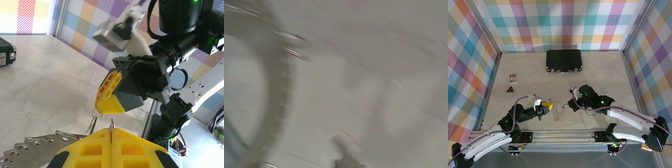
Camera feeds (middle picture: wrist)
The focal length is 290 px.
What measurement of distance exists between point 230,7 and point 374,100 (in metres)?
0.169

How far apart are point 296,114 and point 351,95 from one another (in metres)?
0.066

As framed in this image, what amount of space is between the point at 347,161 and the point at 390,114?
60mm

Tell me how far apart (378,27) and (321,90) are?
8.9 centimetres

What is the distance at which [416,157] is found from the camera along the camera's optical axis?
239 millimetres

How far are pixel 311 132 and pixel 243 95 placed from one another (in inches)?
4.41

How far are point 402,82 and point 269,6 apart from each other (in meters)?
0.210

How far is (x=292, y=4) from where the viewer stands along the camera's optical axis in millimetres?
355

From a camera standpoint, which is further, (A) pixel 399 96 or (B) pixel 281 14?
(B) pixel 281 14

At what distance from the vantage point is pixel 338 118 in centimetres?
28.4

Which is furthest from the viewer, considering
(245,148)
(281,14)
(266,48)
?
(281,14)

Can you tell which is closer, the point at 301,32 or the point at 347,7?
the point at 347,7

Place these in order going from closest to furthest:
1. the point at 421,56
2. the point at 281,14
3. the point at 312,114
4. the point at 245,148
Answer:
the point at 421,56, the point at 312,114, the point at 245,148, the point at 281,14

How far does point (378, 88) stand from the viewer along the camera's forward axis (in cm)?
27.2

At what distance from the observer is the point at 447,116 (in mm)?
235

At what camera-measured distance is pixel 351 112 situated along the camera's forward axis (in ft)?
0.913

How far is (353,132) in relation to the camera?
272mm

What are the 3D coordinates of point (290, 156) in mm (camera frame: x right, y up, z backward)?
(-47, -76, -299)

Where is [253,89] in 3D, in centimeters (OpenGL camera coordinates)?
(-9.9, -0.7, -34.8)

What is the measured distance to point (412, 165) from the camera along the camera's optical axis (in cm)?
23.8

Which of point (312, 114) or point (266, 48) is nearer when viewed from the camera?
point (266, 48)

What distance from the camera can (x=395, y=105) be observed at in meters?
0.259

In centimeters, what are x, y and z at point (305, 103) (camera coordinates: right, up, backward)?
(-3.2, -2.0, -30.7)
